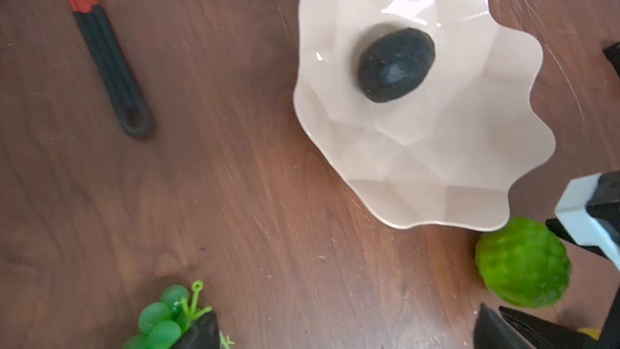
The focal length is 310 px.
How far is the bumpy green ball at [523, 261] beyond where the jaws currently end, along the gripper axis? Roughly 0.13 meters
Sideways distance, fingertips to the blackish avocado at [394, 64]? Right 0.04 meters
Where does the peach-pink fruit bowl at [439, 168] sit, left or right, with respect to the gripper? Right
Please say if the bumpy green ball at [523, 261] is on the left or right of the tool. Right
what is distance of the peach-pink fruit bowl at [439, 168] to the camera Roughly 0.29 meters
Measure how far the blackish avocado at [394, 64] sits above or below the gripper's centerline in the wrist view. Up 0.02 meters
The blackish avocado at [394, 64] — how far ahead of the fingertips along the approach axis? Roughly 0.22 meters
